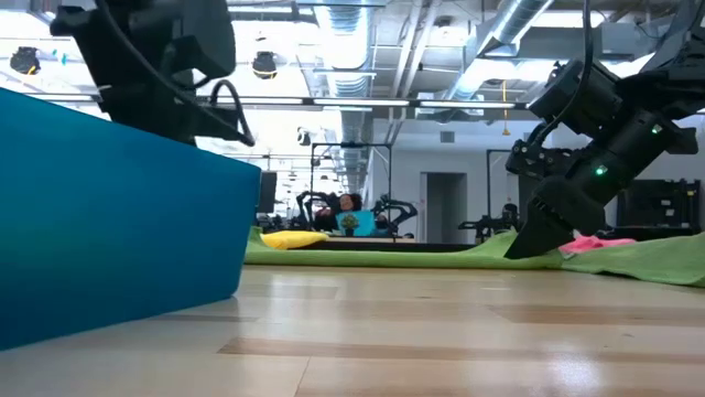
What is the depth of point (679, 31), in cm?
38.4
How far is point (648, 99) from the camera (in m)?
0.38
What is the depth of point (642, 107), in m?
0.39
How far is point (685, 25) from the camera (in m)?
0.38
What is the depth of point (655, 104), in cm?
37.0
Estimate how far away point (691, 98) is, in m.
0.35
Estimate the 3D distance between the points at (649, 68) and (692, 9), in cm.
6.6
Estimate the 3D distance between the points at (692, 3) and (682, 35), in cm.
4.2
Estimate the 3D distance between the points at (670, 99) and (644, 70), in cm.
7.2
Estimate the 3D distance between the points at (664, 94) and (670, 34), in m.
0.10
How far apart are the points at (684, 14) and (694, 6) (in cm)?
1.1
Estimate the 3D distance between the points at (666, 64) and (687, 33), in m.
0.04
